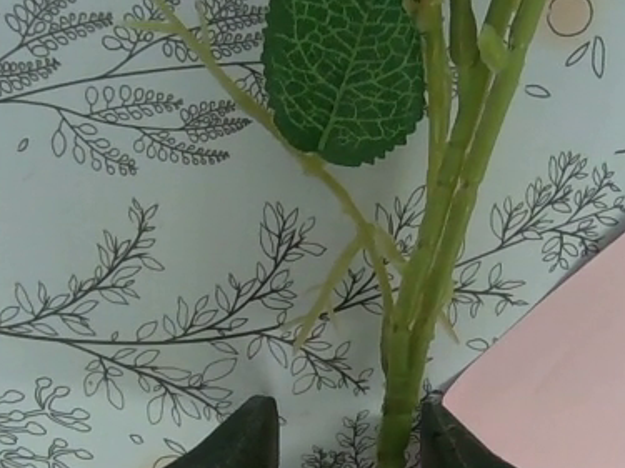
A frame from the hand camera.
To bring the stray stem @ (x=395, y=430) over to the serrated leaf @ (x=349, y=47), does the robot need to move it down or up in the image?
up

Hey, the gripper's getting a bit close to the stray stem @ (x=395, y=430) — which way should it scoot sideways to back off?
left

